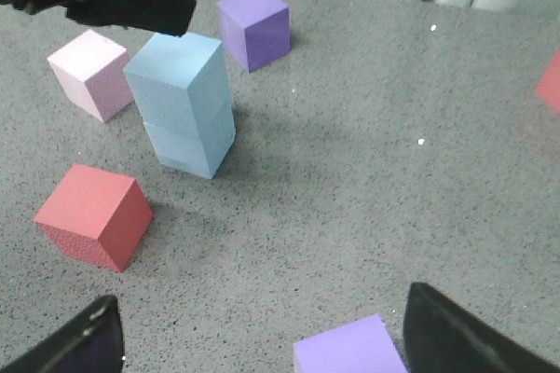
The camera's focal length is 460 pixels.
**Question:** Does the straight-line distance between the gripper's fingertips and the block near column 97, row 215 exceed 47cm? Yes or no?
**Answer:** no

**Question:** to avoid bumping into the purple cube near column 252, row 15, should the gripper go left or right?
**Answer:** right

**Question:** In the wrist camera image, which vertical direction is the block near column 97, row 215 from the purple cube near column 252, row 15? Reply with down or up.
**Answer:** down

